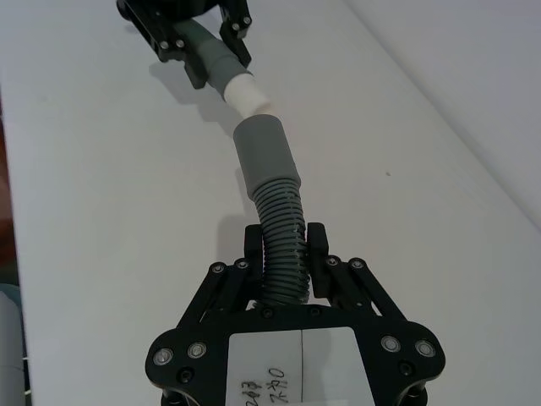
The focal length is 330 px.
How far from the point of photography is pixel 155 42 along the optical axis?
0.707 ft

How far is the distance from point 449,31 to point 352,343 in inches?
18.77

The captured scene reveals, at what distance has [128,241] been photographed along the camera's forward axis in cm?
24.6

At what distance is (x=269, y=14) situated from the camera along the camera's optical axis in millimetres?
448

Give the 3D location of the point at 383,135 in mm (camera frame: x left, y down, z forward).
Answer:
(-124, -75, 371)

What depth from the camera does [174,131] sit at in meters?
0.31

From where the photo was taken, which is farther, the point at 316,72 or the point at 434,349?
the point at 316,72

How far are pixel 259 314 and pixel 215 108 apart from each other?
0.859 ft

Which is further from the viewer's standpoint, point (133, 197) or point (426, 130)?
point (426, 130)

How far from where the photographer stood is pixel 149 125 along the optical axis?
12.14 inches

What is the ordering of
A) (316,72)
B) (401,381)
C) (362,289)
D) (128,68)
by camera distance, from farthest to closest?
1. (316,72)
2. (128,68)
3. (362,289)
4. (401,381)

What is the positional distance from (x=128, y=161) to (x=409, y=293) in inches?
10.27

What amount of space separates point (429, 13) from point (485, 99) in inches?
5.60

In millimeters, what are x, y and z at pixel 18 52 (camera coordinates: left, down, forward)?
(247, -147, 321)

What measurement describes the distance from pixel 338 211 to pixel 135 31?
303 mm

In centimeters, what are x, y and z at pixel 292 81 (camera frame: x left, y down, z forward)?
(-2.4, -14.2, 38.7)

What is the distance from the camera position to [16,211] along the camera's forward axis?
24.0cm

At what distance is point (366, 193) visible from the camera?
32.1cm

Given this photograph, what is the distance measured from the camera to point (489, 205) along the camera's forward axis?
352 millimetres

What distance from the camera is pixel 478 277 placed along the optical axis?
29.8 cm

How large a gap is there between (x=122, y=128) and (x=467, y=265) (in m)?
0.34

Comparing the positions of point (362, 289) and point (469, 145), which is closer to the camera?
point (362, 289)

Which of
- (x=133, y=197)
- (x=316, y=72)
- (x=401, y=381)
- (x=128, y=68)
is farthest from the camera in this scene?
(x=316, y=72)
